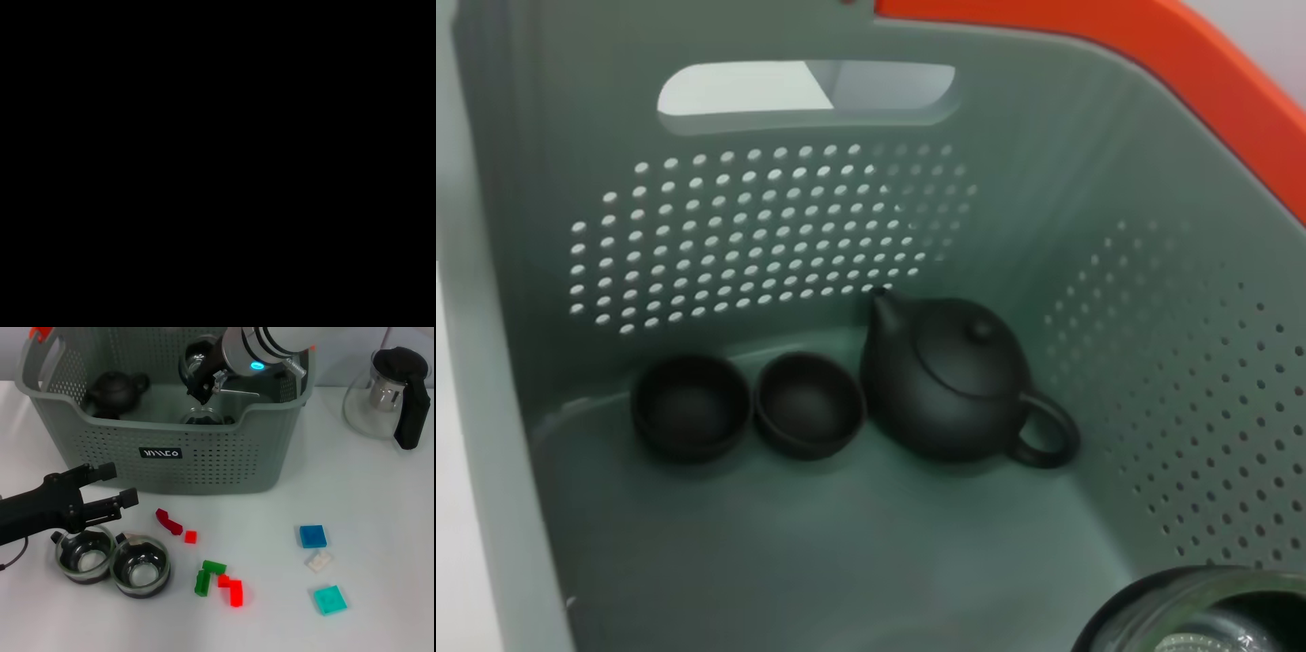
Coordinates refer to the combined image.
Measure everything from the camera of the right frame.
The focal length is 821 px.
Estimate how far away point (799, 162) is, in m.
0.307
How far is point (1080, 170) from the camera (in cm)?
33.8
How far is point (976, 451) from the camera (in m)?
0.365
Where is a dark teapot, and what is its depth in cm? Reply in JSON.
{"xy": [960, 385], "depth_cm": 35.2}
